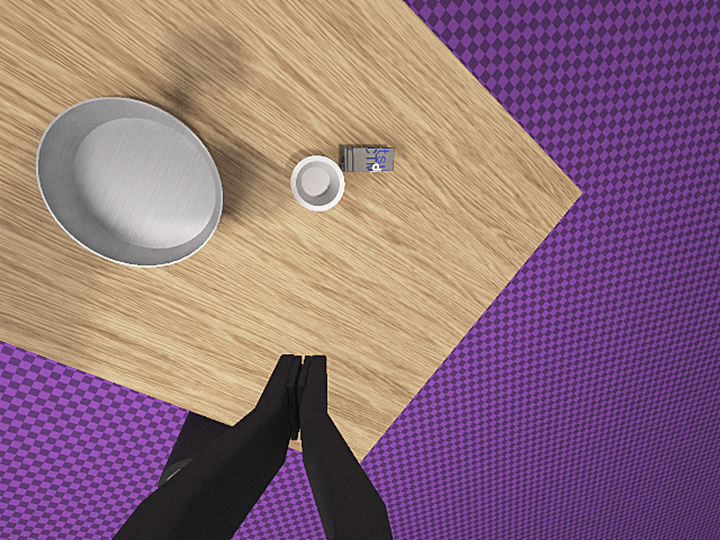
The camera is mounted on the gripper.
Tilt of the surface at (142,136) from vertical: 90°
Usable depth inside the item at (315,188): 3.7 cm
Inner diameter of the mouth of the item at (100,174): 14.2 cm
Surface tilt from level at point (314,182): 0°
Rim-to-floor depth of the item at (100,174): 2.5 cm
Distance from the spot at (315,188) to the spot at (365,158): 6.1 cm
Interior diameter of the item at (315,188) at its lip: 4.1 cm
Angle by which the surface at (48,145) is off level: 78°
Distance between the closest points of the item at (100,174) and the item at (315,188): 6.3 cm
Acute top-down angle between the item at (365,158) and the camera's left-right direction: 0°
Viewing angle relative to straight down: 21°
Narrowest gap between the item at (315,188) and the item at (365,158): 0.7 cm
